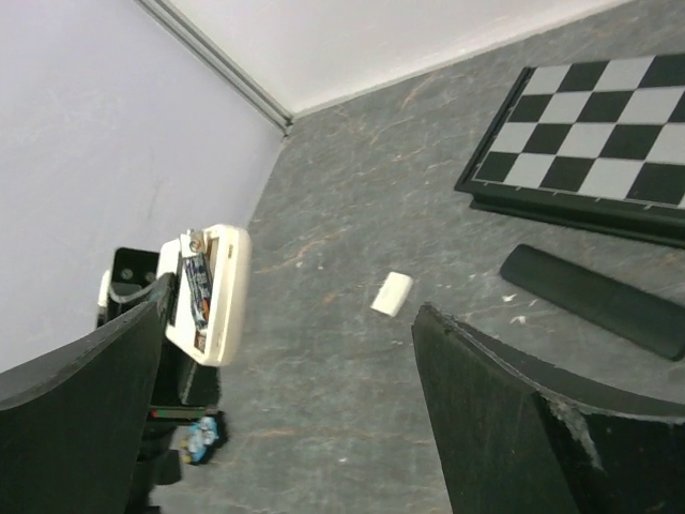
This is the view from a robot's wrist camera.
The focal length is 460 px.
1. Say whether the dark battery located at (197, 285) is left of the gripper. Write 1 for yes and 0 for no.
1
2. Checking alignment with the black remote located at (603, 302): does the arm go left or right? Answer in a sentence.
The black remote located at (603, 302) lies to the gripper's right.
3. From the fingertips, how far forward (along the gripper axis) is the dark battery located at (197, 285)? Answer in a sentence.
The forward distance from the fingertips along the tool axis to the dark battery located at (197, 285) is 2.5 cm.
